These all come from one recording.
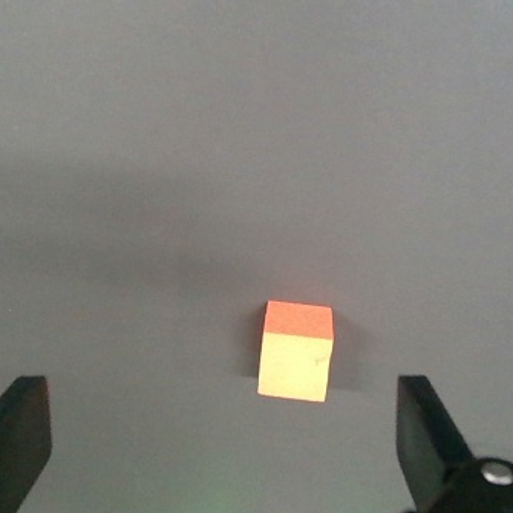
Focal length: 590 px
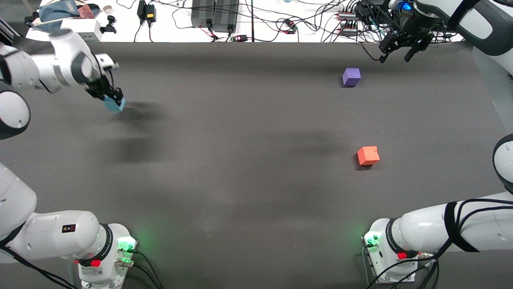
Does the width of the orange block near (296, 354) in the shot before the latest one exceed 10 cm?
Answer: No.
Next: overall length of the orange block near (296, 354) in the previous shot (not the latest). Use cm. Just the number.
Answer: 8.4
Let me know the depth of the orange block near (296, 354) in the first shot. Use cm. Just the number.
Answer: 50.7
